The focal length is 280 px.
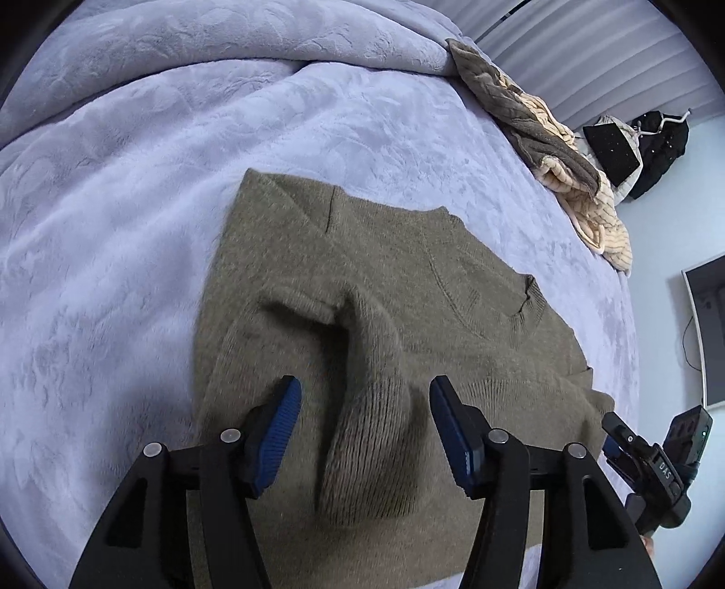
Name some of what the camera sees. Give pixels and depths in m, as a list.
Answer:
- olive knit sweater [408,281]: 0.185 m

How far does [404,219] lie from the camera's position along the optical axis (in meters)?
0.20

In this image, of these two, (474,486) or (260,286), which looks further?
(260,286)

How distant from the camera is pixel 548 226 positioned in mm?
340

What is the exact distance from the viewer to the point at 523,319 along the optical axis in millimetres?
249

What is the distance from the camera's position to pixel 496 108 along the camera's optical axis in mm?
363

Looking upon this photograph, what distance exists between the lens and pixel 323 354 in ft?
0.43

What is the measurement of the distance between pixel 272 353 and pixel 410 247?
0.397 ft

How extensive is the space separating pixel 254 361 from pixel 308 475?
0.06 m

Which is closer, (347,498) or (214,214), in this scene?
(347,498)

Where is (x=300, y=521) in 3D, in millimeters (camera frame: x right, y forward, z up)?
(-30, 102, -99)

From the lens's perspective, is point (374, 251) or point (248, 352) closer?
point (248, 352)

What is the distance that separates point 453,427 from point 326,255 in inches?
4.04

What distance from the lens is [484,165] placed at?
0.967 ft

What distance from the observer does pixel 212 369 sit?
10.8 centimetres

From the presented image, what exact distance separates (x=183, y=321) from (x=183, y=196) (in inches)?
2.96

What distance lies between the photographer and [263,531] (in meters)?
0.09

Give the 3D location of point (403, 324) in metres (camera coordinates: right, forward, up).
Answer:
(0.024, 0.173, -0.009)
